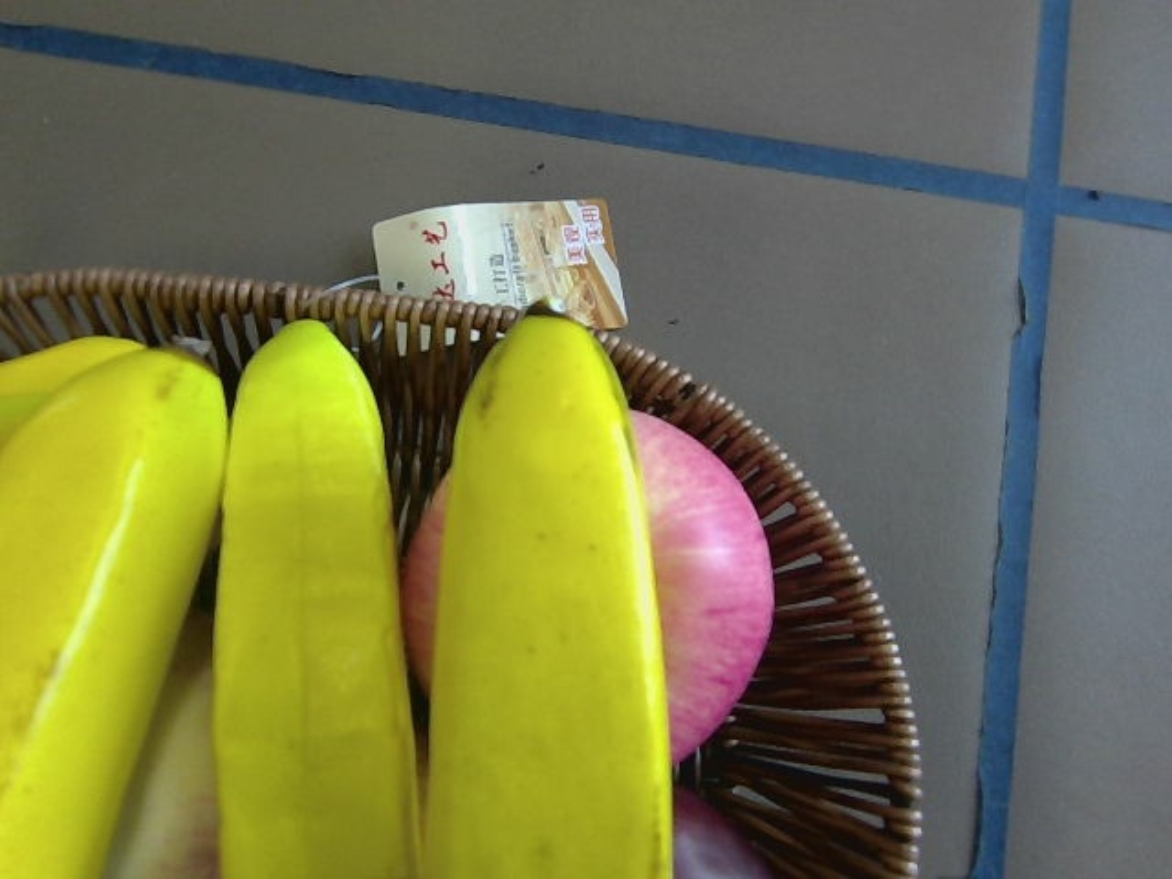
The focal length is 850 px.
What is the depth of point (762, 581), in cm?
17.6
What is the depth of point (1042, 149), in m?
0.271
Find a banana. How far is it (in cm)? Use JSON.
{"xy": [552, 764], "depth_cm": 12.6}
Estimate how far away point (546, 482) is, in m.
0.135
